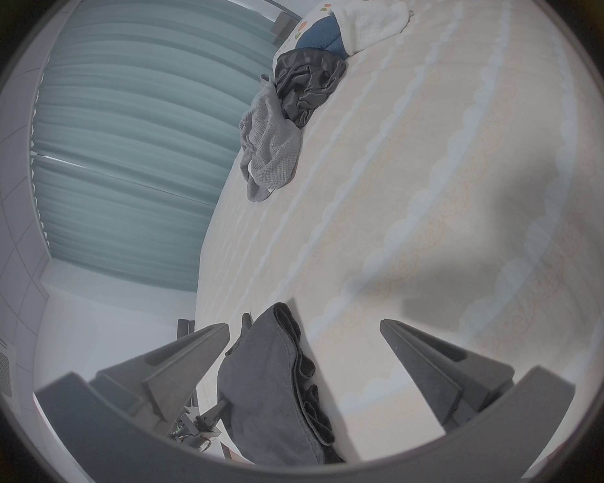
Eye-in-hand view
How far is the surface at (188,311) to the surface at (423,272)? 286.6 centimetres
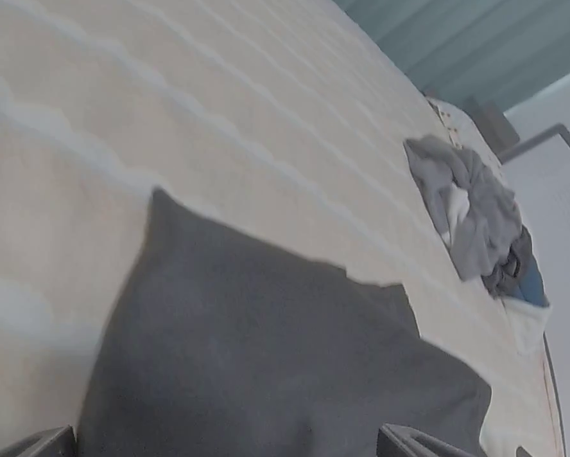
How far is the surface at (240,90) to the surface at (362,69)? 46.9 centimetres
